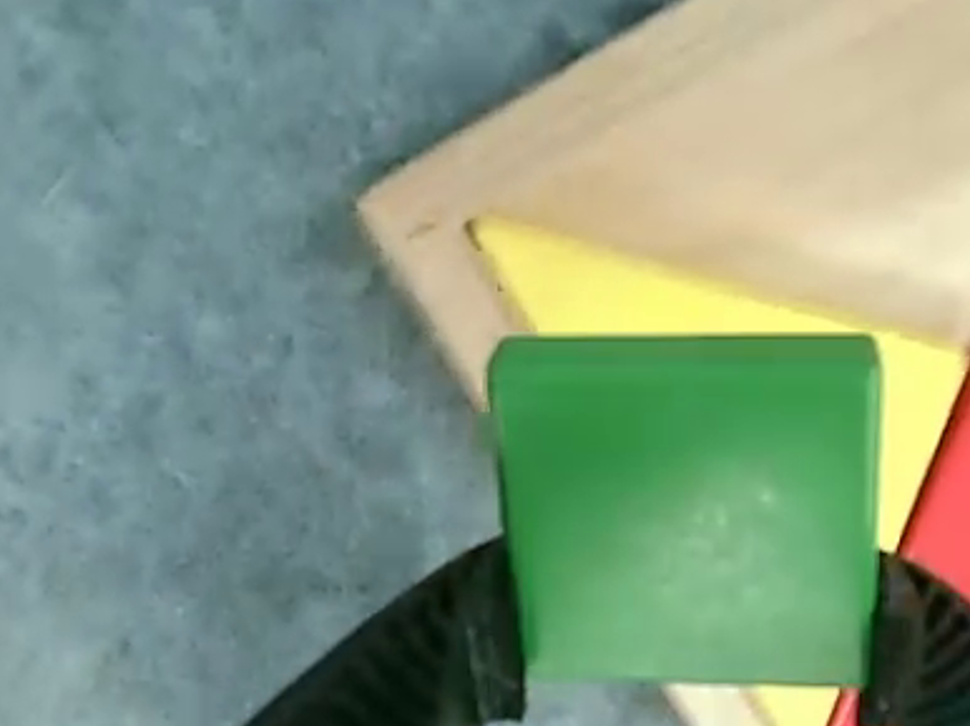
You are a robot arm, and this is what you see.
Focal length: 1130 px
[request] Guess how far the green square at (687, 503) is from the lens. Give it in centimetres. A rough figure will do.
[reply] Roughly 11 cm
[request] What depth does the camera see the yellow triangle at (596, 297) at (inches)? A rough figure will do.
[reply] Roughly 6 in
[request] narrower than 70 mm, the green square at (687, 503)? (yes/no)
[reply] Yes
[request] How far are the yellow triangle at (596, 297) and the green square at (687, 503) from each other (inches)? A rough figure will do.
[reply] Roughly 2 in
